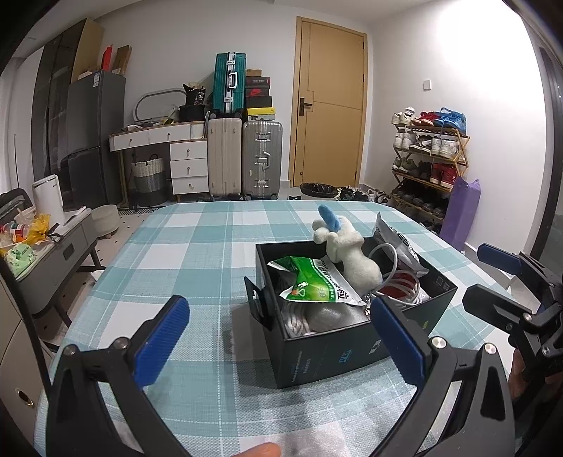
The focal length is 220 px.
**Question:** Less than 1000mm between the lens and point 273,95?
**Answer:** No.

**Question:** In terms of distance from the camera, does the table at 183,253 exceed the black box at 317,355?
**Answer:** Yes.

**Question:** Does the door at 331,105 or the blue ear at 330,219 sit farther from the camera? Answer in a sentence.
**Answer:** Depth comparison of the door at 331,105 and the blue ear at 330,219: the farther is the door.

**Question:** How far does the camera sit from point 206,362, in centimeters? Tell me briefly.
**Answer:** Point 206,362 sits 15.9cm from the camera.

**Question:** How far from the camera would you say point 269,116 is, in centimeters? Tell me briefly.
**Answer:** The z-distance from the camera to point 269,116 is 174.3cm.

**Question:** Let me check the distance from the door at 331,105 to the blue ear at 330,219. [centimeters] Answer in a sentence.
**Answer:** The segment joining the door at 331,105 and the blue ear at 330,219 has a length of 246.4cm.

